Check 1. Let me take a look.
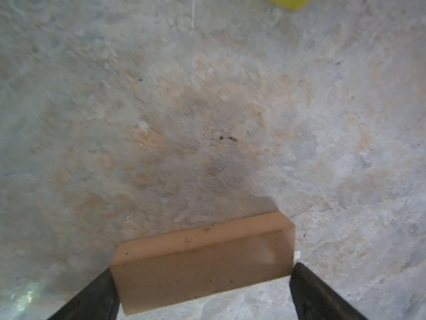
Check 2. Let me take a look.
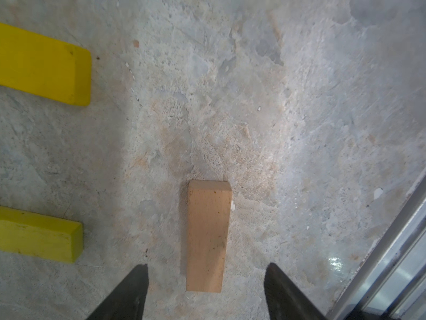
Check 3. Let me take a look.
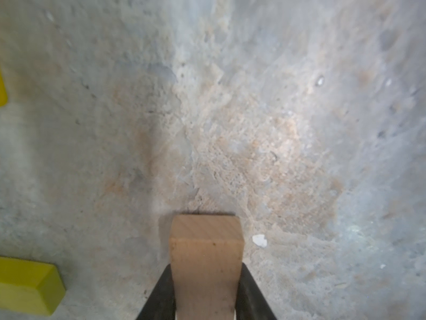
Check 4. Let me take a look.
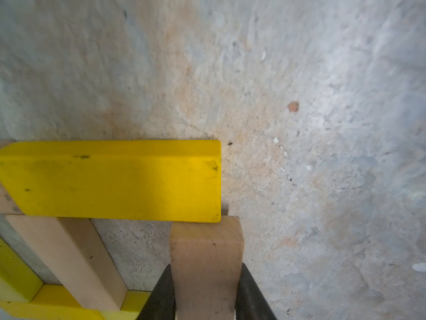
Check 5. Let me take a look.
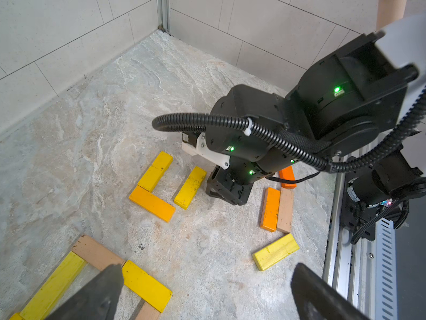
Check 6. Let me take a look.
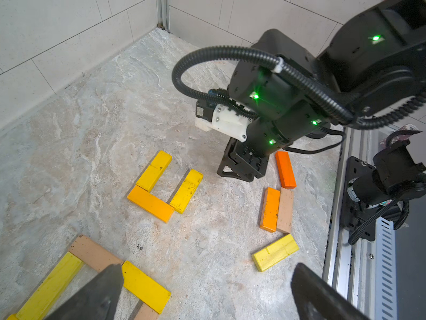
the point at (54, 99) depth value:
17 inches
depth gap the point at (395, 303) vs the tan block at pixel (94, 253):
2 inches
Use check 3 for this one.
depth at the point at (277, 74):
2 inches
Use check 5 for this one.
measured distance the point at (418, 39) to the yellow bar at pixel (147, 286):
16 inches
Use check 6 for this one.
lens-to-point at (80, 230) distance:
12 inches
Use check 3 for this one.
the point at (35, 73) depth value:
2 inches
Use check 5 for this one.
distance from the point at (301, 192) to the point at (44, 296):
20 inches
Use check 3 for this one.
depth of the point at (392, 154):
3 inches
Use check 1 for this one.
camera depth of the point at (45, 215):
3 inches
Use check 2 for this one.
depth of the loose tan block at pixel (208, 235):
5 inches
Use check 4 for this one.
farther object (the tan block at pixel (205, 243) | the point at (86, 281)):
The point at (86, 281)
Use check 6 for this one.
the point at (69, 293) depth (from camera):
10 inches
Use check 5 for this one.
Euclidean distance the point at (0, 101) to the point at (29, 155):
5 inches
